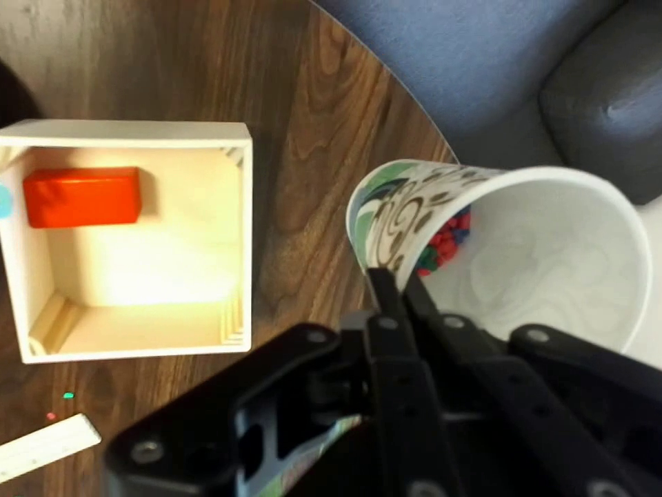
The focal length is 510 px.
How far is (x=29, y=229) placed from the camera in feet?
0.934

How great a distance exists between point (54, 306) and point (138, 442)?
0.908 feet

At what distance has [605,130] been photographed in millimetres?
978

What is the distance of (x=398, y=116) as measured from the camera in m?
0.351

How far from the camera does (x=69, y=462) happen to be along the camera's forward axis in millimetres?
392

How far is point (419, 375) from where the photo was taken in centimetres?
10.0

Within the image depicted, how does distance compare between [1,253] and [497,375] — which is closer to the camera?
[497,375]

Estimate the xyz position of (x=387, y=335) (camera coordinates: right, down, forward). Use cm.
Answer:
(1.3, 2.1, 12.3)

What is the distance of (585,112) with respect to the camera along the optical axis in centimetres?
99.1

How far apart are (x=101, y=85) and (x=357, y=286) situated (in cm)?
22.5

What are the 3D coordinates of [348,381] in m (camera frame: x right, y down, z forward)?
(0.004, 0.032, 0.123)

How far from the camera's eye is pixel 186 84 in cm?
31.0

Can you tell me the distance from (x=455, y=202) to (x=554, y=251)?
68 millimetres

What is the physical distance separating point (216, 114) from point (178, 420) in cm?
26.3

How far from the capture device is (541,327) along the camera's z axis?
127mm

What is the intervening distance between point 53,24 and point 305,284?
23.3cm

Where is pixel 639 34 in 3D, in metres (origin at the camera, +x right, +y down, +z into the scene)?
(0.570, -0.397, 0.981)

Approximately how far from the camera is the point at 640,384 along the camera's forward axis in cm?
10.7

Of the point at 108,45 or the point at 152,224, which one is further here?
the point at 152,224

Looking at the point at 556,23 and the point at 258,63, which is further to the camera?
the point at 556,23

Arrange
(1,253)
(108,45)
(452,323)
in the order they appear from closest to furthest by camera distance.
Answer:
(452,323)
(108,45)
(1,253)

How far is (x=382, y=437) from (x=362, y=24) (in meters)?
0.988

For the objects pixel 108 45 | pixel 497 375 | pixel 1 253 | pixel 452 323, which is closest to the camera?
pixel 497 375
